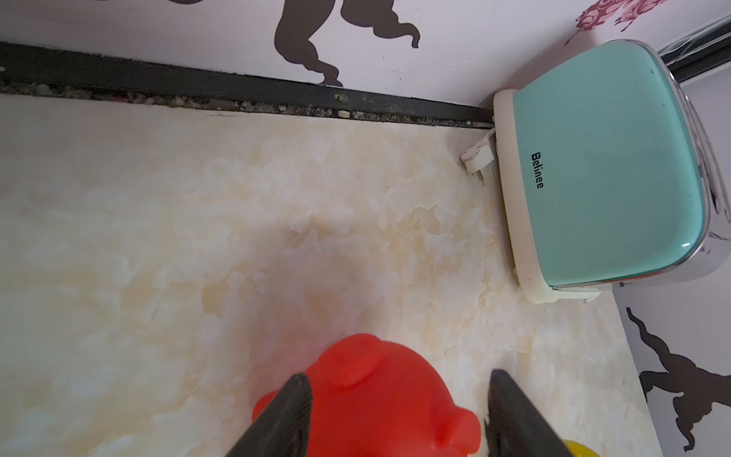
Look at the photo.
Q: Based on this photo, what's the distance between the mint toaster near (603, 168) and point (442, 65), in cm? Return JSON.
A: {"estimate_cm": 20.0}
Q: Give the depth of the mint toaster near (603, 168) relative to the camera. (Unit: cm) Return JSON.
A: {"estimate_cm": 31.2}
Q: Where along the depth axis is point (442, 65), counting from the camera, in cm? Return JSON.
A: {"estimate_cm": 33.7}
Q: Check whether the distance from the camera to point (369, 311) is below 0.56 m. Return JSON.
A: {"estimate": true}
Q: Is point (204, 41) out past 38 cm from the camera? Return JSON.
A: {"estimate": false}
